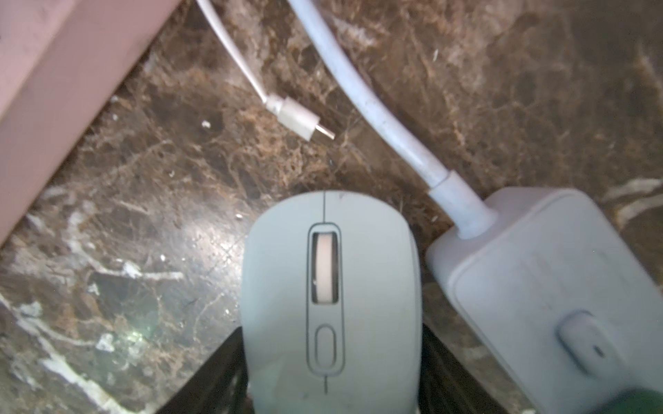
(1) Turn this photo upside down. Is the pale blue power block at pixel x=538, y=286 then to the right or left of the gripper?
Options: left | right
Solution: left
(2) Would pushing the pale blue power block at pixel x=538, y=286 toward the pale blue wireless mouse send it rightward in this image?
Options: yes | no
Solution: no
